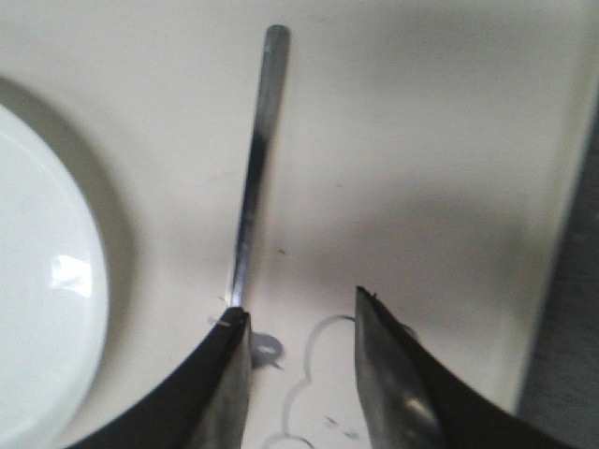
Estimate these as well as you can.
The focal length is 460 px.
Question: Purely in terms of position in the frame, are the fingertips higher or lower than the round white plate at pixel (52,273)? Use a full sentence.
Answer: In the frame, the fingertips appear lower than the round white plate at pixel (52,273).

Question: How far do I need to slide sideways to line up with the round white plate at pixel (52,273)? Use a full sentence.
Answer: The off-center distance of the round white plate from the gripper centerline is 10.3 cm to the left.

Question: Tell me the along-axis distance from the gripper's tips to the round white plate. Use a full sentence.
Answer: The fingertips would draw level with the round white plate after a forward move of 7.1 cm.

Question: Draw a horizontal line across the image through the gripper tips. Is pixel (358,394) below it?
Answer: Yes.

